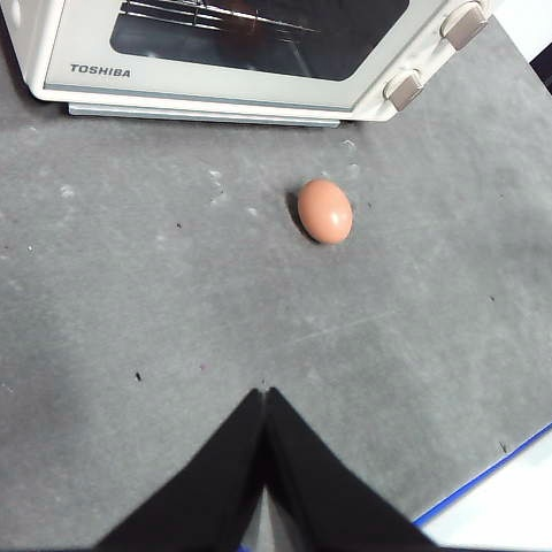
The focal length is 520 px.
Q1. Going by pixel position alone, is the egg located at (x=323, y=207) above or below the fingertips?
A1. In the photo, the egg located at (x=323, y=207) is above the fingertips.

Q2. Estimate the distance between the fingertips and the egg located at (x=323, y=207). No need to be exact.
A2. 33cm in a straight line.

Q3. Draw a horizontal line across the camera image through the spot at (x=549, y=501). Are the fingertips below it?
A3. No.

